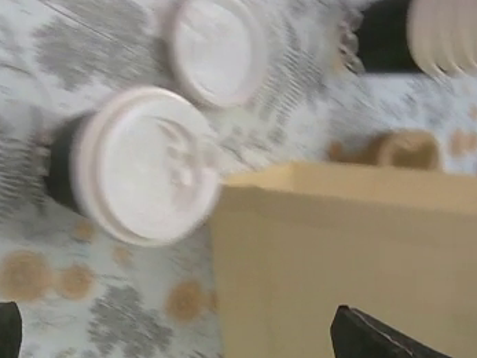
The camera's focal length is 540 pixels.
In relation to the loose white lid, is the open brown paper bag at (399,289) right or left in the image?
Right.
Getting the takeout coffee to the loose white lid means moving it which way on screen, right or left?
Right.
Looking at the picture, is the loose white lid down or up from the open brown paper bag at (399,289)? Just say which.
Up.
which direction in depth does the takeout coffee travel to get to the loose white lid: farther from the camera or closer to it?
Farther.
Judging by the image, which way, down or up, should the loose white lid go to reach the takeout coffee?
Down.
